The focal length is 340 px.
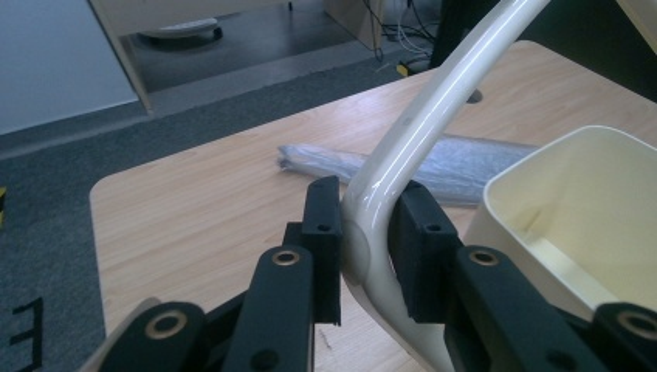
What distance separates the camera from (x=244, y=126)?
1368mm

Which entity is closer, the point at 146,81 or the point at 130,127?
the point at 130,127

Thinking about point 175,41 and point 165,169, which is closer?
point 165,169

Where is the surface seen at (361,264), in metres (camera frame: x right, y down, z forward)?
(0.009, 0.021, 0.091)

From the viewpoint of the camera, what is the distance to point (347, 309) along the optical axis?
0.314 m

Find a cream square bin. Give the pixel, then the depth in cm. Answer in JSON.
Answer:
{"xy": [574, 210], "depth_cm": 32.4}

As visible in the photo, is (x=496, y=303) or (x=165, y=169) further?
(x=165, y=169)

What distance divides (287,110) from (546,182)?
122.1 centimetres

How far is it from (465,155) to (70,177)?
1.324 m

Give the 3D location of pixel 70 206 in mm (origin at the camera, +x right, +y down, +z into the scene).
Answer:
(-857, 71, 1103)

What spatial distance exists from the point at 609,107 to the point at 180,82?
5.130ft

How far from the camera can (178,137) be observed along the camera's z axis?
1.320 metres

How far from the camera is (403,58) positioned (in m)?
1.706

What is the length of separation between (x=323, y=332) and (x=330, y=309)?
24.2cm

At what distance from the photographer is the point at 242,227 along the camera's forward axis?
370 mm

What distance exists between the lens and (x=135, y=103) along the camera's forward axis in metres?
1.360

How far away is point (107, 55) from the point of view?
119.7 centimetres

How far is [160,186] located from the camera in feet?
1.325
